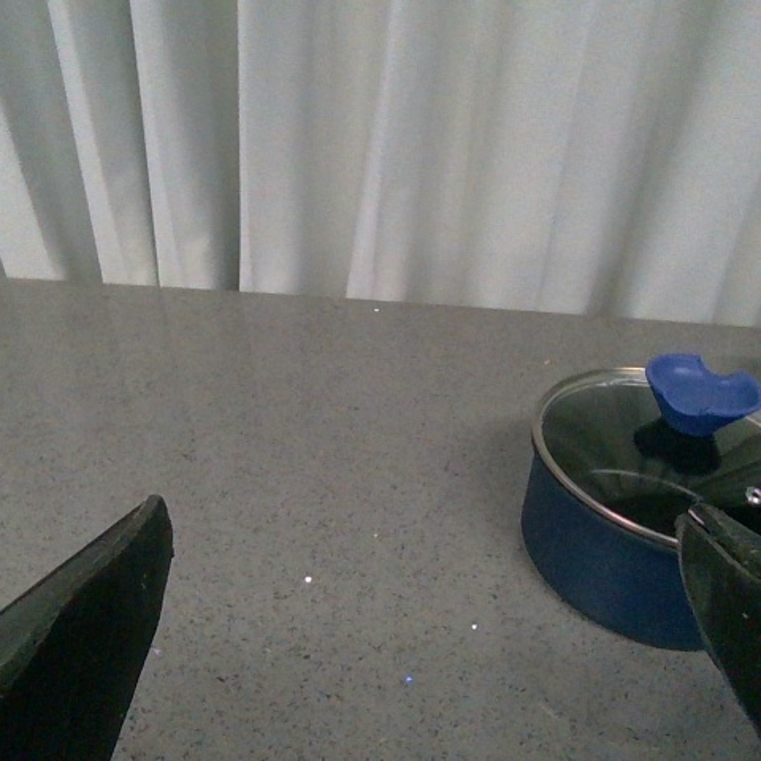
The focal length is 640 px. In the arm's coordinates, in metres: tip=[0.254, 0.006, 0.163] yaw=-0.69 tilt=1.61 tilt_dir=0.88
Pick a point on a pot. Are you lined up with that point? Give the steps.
Pot: pixel (606, 546)
Going straight down, the gripper lands: below the picture
Gap right in the picture ≈ 0.127 m
Gap up in the picture ≈ 0.176 m
Picture right, in the arm's axes = (cos(yaw), sin(yaw)) = (cos(-0.69), sin(-0.69)) = (0.771, -0.637)
Picture up, in the arm's axes = (-sin(yaw), cos(yaw)) = (0.637, 0.771)
Move = gap right × picture right + gap up × picture up = 0.127 × (0.771, -0.637) + 0.176 × (0.637, 0.771) = (0.210, 0.055) m
Target = tip + move = (0.254, 0.006) + (0.210, 0.055) = (0.464, 0.061) m
Length of the move = √(0.210² + 0.055²) = 0.217 m
Lined up (within 0.02 m)? 0.217 ≥ 0.02, so no
